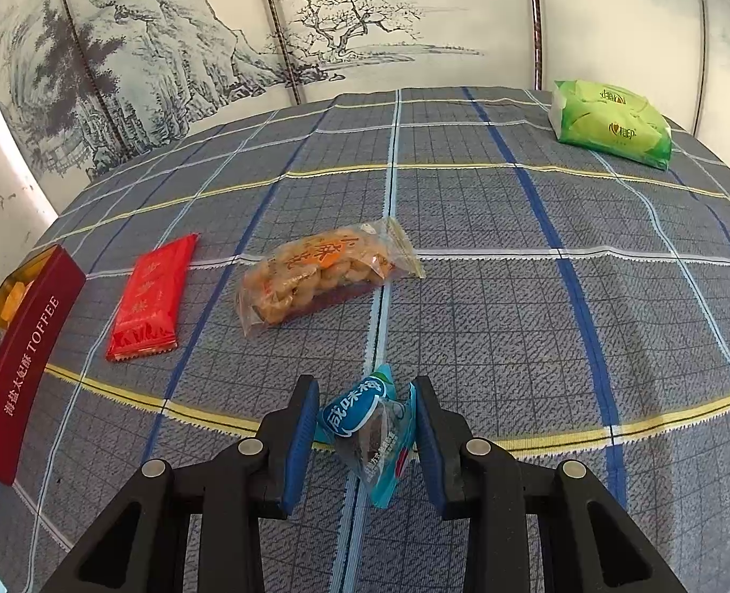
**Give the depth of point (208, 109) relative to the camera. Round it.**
60 centimeters.

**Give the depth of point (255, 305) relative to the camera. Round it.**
16 centimeters.

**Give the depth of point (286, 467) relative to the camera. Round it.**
8 centimeters.

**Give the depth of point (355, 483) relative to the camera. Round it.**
11 centimeters.

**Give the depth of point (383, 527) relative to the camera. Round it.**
10 centimeters.

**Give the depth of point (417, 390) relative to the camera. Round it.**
11 centimeters.

